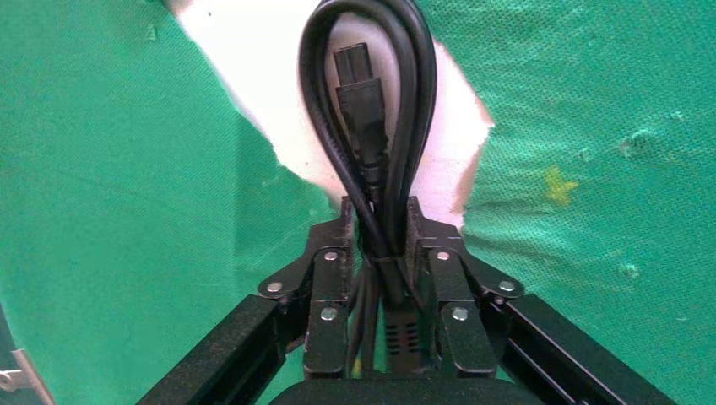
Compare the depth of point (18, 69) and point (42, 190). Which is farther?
Point (42, 190), it's more distant.
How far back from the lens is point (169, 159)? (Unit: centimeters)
I'd say 19.9cm.
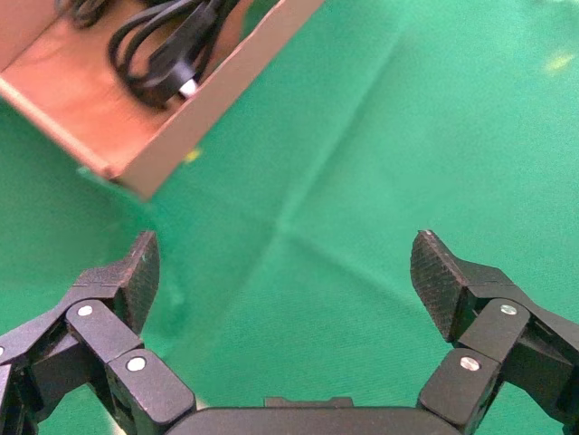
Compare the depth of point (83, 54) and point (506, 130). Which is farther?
Point (83, 54), it's more distant.
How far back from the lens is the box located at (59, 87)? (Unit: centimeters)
I'd say 29.1cm.
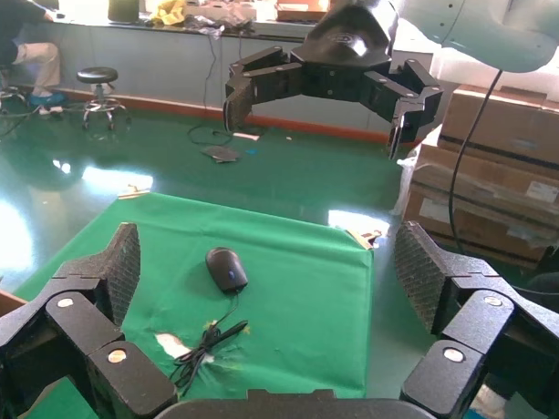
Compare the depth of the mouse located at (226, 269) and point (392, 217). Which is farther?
Point (392, 217), it's more distant.
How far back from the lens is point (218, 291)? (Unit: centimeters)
I'd say 69.6cm.
